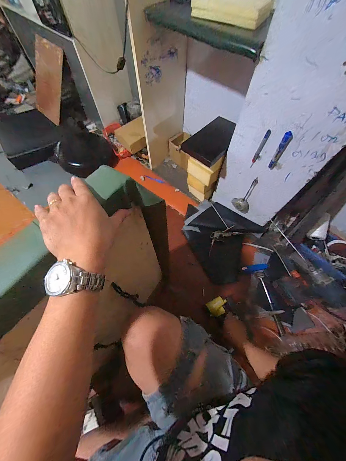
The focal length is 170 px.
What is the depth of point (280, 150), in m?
0.595
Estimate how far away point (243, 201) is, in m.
0.812
